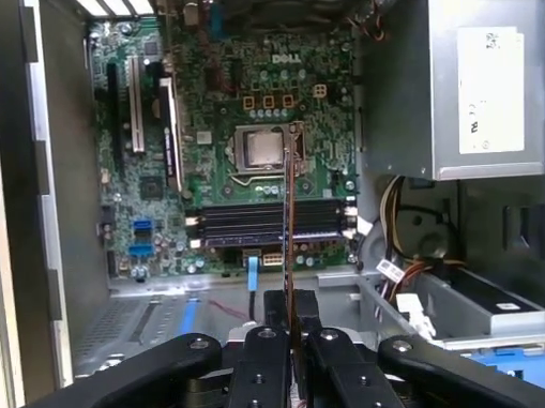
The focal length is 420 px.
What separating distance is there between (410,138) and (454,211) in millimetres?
168

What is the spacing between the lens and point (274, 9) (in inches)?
11.38

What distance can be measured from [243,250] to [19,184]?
212 millimetres

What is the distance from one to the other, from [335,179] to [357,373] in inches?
12.49

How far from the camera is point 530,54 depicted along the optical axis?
26.9cm

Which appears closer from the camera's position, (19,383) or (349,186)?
(19,383)

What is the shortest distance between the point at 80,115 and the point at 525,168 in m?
0.344

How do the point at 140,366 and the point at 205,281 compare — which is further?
the point at 205,281

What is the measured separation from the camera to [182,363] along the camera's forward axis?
0.102m

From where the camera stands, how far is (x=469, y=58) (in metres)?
0.266

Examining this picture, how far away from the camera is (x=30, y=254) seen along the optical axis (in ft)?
0.798

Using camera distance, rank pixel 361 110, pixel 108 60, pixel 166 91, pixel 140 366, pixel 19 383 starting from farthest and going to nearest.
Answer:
pixel 361 110, pixel 108 60, pixel 166 91, pixel 19 383, pixel 140 366

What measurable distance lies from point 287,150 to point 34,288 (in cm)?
24.0

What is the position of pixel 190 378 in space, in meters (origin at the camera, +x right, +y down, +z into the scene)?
(-0.020, 0.043, 0.103)

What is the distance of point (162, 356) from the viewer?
104 millimetres

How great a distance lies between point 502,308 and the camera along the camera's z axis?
29.6 cm

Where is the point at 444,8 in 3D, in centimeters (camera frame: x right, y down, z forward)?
(10.7, -12.1, 26.1)

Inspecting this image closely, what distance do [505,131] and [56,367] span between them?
31.8 centimetres

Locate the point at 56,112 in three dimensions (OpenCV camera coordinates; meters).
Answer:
(-0.162, -0.068, 0.307)

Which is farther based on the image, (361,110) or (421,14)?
(361,110)

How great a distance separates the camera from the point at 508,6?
10.39 inches

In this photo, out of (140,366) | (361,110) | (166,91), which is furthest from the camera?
(361,110)

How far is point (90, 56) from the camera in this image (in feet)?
1.239
